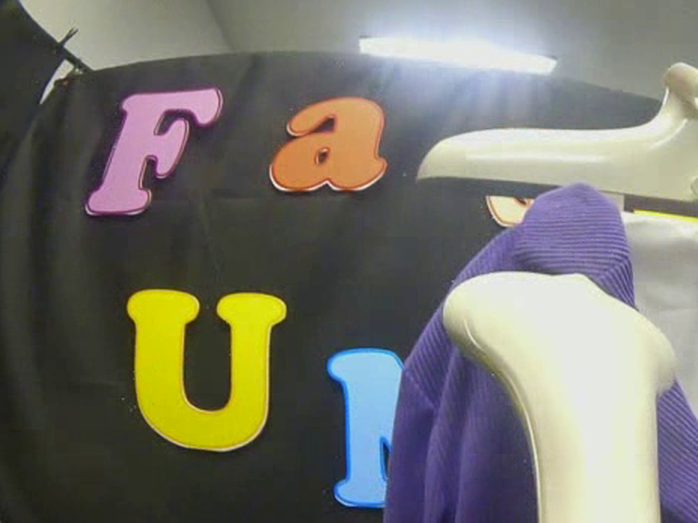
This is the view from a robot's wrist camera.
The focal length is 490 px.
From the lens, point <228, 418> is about 83.2 cm away.
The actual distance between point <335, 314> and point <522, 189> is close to 59.6 cm.
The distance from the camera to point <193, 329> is 88.1 cm.
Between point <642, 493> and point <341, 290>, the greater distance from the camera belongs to point <341, 290>.
